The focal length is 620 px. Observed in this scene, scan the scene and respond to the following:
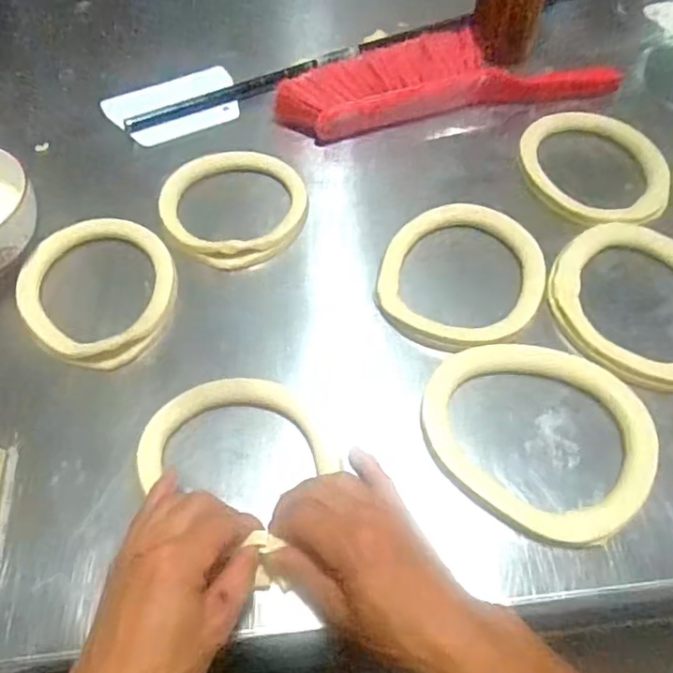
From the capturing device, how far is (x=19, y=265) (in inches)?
22.87

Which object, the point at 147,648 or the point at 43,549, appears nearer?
the point at 147,648

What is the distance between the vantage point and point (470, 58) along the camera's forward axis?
29.28 inches

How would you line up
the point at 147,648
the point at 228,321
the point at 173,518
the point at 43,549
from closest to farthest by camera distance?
the point at 147,648 < the point at 173,518 < the point at 43,549 < the point at 228,321

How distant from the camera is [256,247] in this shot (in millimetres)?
596

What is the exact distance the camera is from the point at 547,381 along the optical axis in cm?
52.7

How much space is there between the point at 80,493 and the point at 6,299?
0.211 metres

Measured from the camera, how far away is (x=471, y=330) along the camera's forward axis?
0.545 metres

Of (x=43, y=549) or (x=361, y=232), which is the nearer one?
(x=43, y=549)

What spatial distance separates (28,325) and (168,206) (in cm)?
18.0

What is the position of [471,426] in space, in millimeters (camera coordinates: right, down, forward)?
(108, 72, 499)

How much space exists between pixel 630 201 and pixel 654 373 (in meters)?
0.222

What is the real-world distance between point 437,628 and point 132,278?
0.399m

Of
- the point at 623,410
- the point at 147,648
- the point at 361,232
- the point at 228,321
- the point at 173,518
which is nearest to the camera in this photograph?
the point at 147,648

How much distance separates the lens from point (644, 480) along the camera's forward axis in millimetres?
464

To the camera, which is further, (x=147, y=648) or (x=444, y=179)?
(x=444, y=179)

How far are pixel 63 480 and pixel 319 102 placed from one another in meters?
0.472

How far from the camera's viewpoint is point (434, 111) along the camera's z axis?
741 millimetres

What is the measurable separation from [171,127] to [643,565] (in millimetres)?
654

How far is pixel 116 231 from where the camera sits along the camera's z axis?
23.91 inches

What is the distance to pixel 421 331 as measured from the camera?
1.817ft

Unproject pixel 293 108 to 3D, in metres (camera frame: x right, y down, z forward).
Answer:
(-0.048, -0.256, 0.695)

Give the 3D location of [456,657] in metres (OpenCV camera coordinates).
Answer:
(0.068, 0.182, 0.351)
